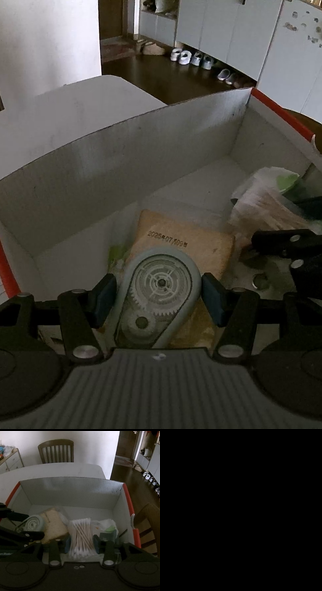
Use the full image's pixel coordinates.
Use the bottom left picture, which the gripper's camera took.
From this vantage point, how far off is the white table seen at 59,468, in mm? The camera is 429 mm from the white table seen at 59,468.
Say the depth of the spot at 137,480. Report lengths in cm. About 165.7 cm.
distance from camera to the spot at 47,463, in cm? About 106.7 cm from the camera.
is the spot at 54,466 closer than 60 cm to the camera yes
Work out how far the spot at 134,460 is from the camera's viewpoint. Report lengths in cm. Looks like 213.3 cm.
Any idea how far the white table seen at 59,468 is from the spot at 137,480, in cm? Just about 189.3 cm.
